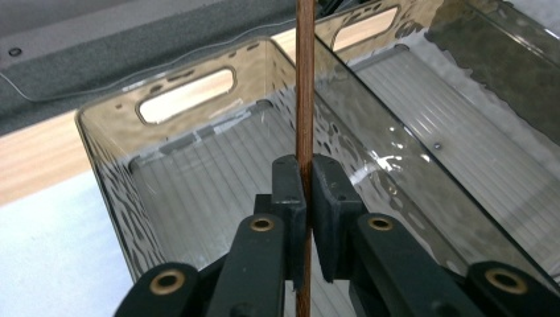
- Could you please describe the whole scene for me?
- A black gripper is holding a thin, brown, stick-like object upright between its two fingers. Behind it are two translucent, brownish-grey plastic bins with ribbed bottoms, and the one on the left has an oval handle cut-out. The bins sit on a surface with light wood and white areas, with a dark grey fabric-like area and a thin cable behind them.
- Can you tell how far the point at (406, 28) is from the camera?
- Depth: 32 centimeters.
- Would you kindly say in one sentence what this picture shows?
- The picture shows a black gripper holding a slim brown stick in front of two see-through, tinted plastic bins.
